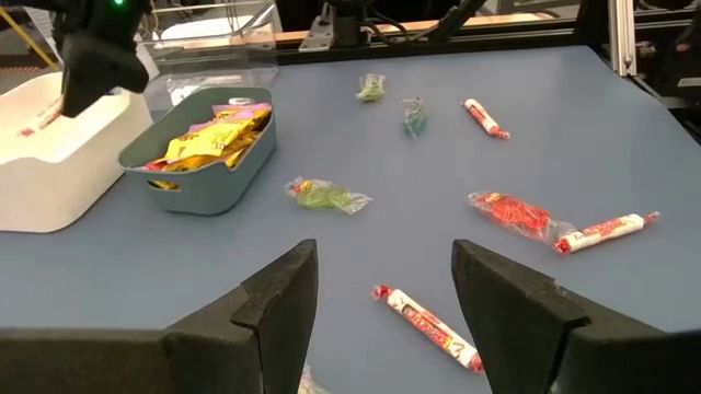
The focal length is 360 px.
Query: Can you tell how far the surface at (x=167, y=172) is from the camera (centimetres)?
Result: 28.9 cm.
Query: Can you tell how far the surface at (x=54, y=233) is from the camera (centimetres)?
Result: 33.2 cm.
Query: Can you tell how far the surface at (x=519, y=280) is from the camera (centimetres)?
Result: 7.6 cm.
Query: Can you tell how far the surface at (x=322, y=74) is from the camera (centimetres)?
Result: 54.1 cm.
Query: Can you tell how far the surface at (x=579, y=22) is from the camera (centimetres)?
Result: 51.5 cm.
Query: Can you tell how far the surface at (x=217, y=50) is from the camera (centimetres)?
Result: 45.8 cm.
